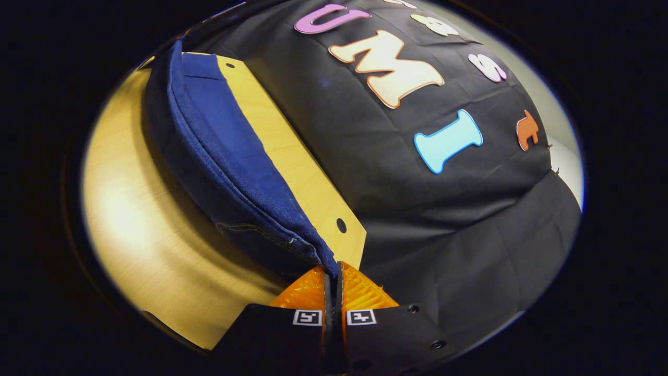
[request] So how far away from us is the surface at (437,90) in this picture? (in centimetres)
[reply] About 36.4 cm
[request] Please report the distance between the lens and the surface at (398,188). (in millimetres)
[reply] About 569 mm
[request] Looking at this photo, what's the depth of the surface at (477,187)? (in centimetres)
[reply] About 48.3 cm
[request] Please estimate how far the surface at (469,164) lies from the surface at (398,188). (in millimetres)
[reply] About 303 mm
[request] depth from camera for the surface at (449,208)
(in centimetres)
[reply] About 57.1 cm
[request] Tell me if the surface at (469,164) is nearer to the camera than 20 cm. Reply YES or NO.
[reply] NO
